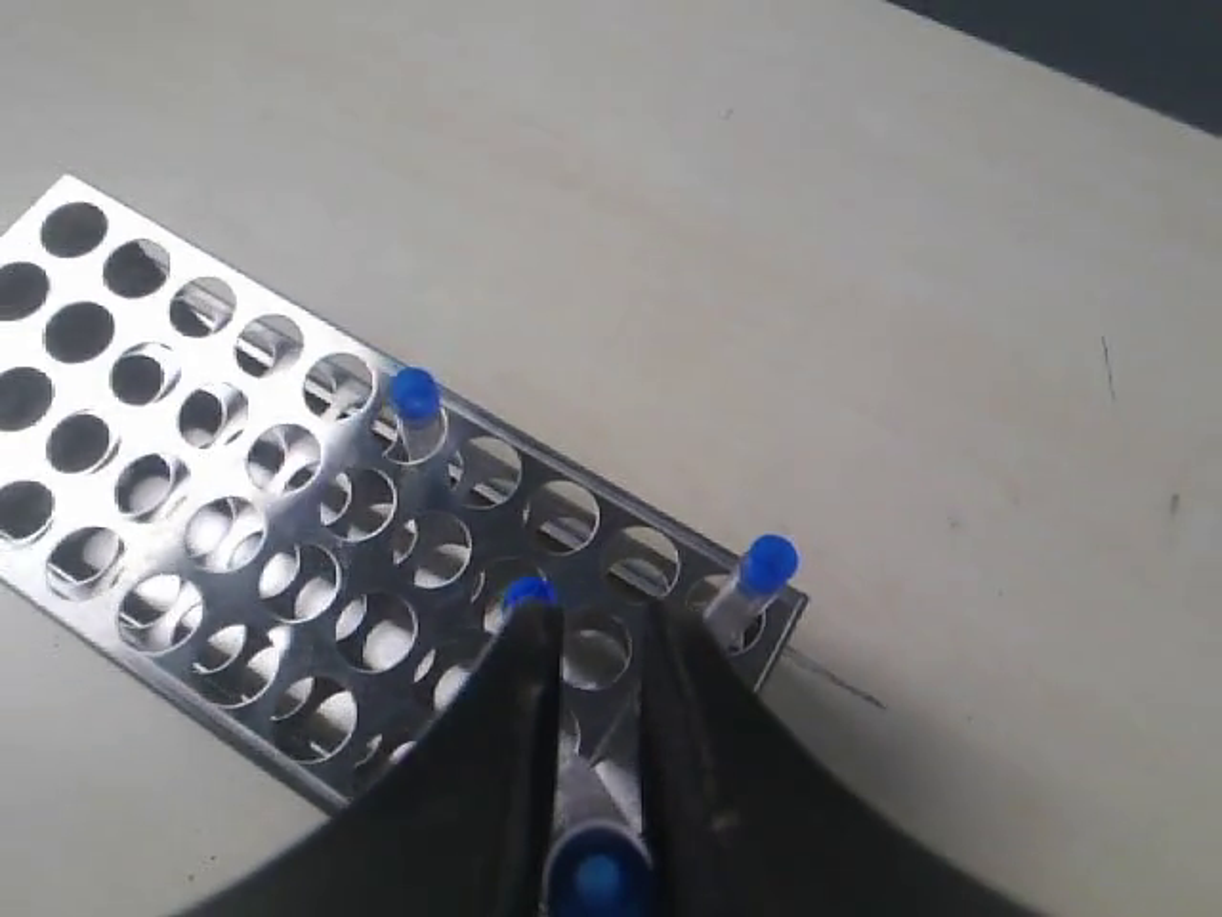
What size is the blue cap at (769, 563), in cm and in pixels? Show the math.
True size ≈ 1.5 cm
Endpoints: (750, 590), (787, 539)
Size in pixels = √((787 - 750)² + (590 - 539)²) = 63 px
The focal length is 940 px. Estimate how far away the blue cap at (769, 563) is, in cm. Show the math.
Depth = focal length × true size / size in pixels = 940 × 1.5 / 63 = 22.4 cm
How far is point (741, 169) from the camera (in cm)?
40.8
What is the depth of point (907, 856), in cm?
6.7
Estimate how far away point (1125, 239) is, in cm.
39.1
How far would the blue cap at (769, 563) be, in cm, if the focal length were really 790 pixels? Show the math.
Depth = focal length × true size / size in pixels = 790 × 1.5 / 63 = 18.8 cm
